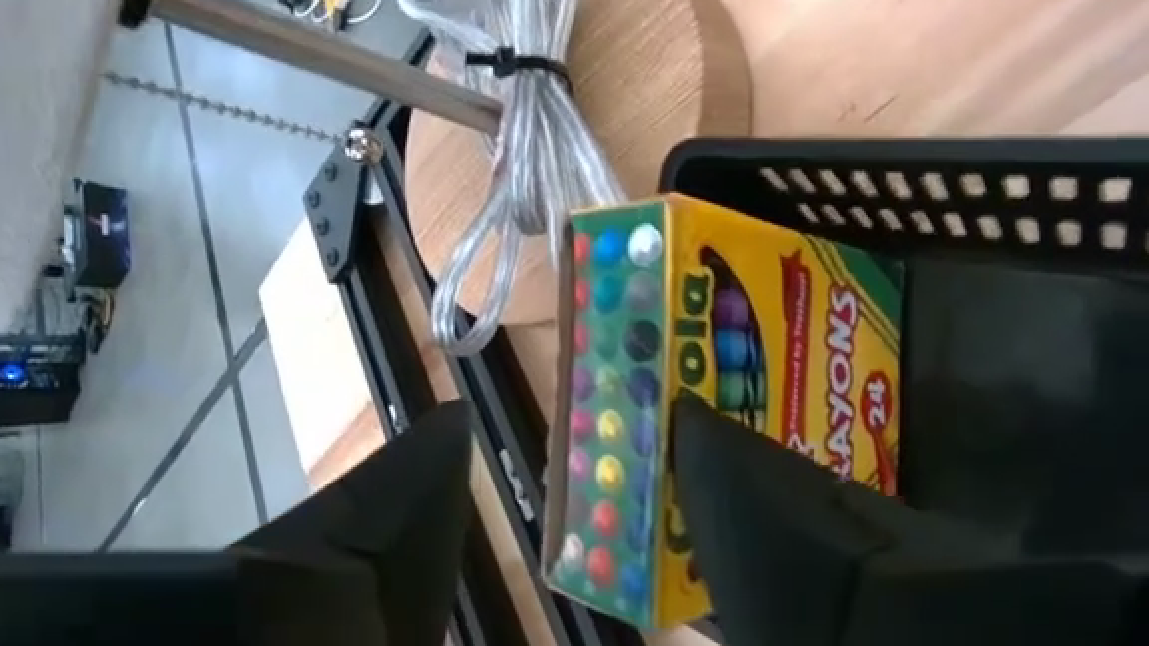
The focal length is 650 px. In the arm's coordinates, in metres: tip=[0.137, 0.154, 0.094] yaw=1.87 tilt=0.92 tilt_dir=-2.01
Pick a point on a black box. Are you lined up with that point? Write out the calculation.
Black box: at (990, 234)
Spot straight below the gripper: (606, 432)
Gap right in the image ≈ 0.051 m
Gap up in the image ≈ 0.045 m
Image right, in the arm's axes = (cos(yaw), sin(yaw)) = (cos(1.87), sin(1.87)) = (-0.295, 0.956)
Image up, in the arm's axes = (-sin(yaw), cos(yaw)) = (-0.956, -0.295)
Move = gap right × image right + gap up × image up = 0.051 × (-0.295, 0.956) + 0.045 × (-0.956, -0.295) = (-0.058, 0.035) m
Target = tip + move = (0.137, 0.154) + (-0.058, 0.035) = (0.079, 0.189) m
Distance to move = √((-0.058)² + 0.035²) = 0.068 m
Lined up (within 0.02 m)? 0.068 ≥ 0.02, so no
